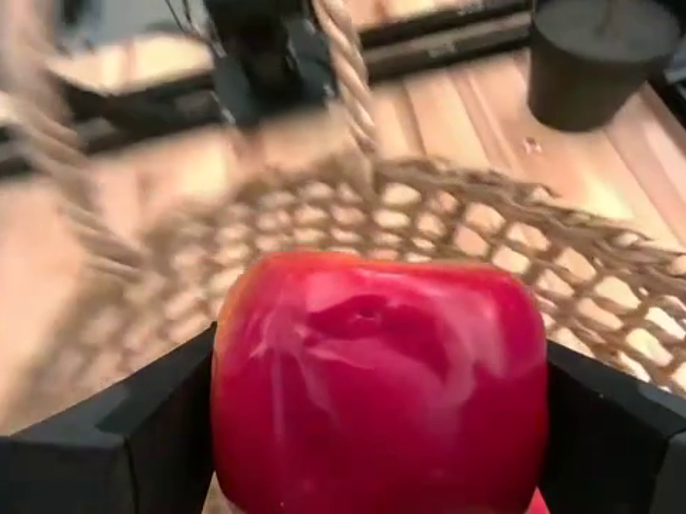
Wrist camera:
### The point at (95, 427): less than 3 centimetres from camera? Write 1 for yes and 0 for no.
0

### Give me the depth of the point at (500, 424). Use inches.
roughly 2.9 inches

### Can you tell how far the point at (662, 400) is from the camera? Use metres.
roughly 0.069 metres

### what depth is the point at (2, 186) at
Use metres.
roughly 0.486 metres

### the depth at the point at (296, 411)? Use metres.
roughly 0.071 metres

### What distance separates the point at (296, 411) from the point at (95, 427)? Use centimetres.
roughly 2.8 centimetres

